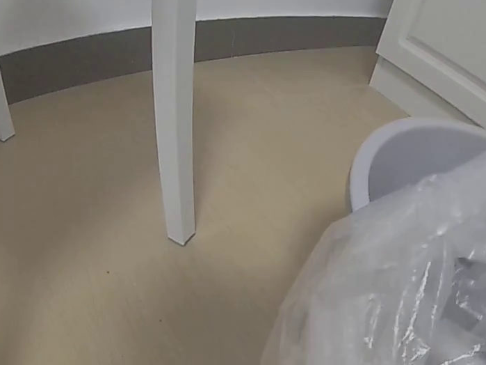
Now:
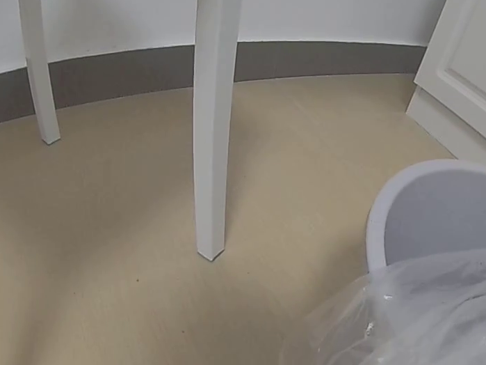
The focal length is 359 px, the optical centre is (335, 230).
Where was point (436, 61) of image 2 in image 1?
[397, 30]
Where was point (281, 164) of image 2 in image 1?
[247, 142]
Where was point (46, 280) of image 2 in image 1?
[14, 282]
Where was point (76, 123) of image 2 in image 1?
[31, 118]
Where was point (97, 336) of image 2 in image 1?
[72, 335]
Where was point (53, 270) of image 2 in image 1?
[20, 271]
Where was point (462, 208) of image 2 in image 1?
[439, 168]
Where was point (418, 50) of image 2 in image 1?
[378, 21]
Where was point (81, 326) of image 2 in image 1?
[54, 326]
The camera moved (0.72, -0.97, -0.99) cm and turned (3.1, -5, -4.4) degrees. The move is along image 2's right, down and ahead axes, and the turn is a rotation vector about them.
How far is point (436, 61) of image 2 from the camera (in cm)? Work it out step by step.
In image 1: (397, 30)
Lens distortion: too large to triangulate
Depth by eye ≈ 72.2 cm
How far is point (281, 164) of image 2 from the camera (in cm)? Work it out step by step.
In image 1: (247, 142)
Lens distortion: small
Without the rotation = (247, 142) rotated by (-3.1, 5, 4.4) degrees = (286, 158)
Parallax in y = 158 − 164 = -6 px, too small to triangulate
Depth by eye ≈ 60.2 cm
